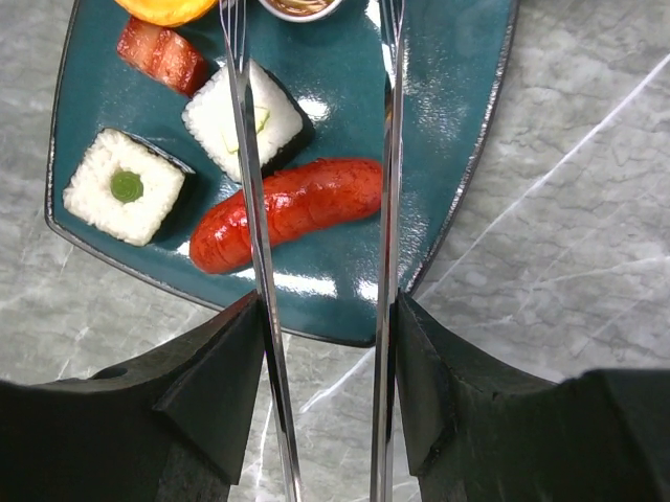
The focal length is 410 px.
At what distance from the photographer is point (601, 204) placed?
7.50 inches

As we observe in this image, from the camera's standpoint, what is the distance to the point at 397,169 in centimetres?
13.9

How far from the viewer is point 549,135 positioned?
0.616 ft

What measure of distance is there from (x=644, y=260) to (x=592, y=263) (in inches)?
0.94

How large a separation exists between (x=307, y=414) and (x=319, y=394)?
0.55 inches

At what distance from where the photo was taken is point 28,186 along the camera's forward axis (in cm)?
21.5

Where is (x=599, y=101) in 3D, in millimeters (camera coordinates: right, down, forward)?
(115, -66, 183)

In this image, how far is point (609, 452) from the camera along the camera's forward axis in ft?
0.102

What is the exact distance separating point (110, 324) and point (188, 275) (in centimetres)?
6.7

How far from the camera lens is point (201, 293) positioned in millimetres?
197

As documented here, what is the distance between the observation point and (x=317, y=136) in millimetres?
186

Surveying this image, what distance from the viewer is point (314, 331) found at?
19.1cm

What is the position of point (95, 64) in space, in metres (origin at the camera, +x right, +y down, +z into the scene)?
(-0.112, -0.083, 0.184)

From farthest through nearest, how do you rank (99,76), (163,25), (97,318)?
(97,318) > (99,76) > (163,25)

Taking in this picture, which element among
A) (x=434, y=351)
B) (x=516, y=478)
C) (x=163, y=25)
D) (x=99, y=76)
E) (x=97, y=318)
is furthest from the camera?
(x=97, y=318)

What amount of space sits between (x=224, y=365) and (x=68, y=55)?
0.170 metres

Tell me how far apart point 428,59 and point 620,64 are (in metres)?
0.087

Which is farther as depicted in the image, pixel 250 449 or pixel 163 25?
pixel 250 449

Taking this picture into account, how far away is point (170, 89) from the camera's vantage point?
7.33 inches

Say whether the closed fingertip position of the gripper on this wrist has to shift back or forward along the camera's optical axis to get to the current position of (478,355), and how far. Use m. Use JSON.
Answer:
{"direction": "back", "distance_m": 0.061}

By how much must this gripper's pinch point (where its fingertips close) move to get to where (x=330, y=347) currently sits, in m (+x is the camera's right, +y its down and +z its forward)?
(-0.001, 0.033, 0.065)

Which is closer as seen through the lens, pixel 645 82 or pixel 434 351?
pixel 434 351

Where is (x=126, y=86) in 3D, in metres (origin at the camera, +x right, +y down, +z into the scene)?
(-0.099, -0.074, 0.186)

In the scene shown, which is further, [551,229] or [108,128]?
[551,229]

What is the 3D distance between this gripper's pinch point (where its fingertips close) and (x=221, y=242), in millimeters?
56

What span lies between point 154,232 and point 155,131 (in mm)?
50

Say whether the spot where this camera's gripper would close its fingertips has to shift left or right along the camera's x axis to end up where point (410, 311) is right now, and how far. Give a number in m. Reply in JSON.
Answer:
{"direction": "right", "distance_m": 0.025}
